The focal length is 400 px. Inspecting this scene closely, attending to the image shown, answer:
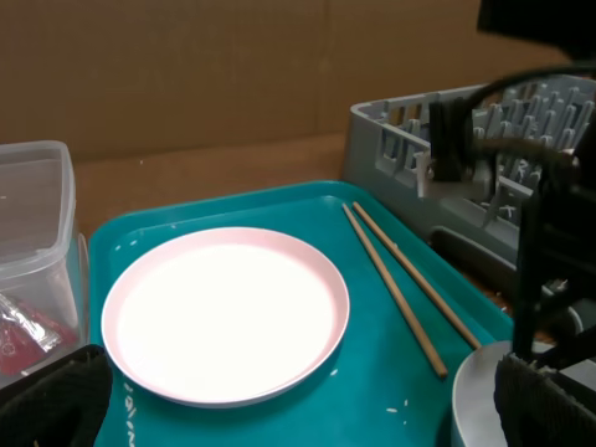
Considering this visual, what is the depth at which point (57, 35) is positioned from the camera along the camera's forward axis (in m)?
0.476

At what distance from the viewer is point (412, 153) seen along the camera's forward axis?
417 mm

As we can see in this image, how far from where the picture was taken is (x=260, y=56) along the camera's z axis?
1.878ft

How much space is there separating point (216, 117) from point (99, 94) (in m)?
0.155

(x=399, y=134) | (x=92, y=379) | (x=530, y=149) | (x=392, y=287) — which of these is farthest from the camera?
(x=399, y=134)

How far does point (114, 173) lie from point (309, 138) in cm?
29.7

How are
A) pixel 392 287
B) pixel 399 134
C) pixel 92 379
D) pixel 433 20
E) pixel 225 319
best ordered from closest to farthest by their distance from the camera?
pixel 92 379 → pixel 225 319 → pixel 392 287 → pixel 399 134 → pixel 433 20

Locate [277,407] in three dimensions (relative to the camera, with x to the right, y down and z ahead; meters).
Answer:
(-0.013, 0.120, 0.260)

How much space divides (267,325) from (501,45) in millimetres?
690

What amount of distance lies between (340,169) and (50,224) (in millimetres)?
357

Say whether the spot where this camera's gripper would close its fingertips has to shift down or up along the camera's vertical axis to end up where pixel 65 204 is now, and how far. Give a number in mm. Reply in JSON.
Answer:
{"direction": "up", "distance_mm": 47}

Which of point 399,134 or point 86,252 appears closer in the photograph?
point 86,252

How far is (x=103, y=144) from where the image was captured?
558 millimetres

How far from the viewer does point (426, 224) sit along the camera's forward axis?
0.415m

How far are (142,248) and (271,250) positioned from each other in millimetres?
126

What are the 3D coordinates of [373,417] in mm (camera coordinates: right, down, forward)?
(48, 125, 257)

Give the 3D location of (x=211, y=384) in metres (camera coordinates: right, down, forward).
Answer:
(-0.057, 0.107, 0.268)

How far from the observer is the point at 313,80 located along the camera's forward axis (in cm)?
62.1

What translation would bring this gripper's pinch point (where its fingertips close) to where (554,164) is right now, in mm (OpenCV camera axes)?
(116, -61, 86)

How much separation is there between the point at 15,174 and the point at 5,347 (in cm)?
16.6

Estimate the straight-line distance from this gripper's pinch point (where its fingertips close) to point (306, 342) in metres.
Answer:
0.214

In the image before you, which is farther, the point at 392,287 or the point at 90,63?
the point at 90,63

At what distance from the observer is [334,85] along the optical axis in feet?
2.093

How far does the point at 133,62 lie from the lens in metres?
0.519

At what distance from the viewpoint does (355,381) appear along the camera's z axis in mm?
278

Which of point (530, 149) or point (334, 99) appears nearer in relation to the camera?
point (530, 149)

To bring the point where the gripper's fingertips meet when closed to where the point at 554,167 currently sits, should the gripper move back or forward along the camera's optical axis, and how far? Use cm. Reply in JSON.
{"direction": "forward", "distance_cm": 8.4}
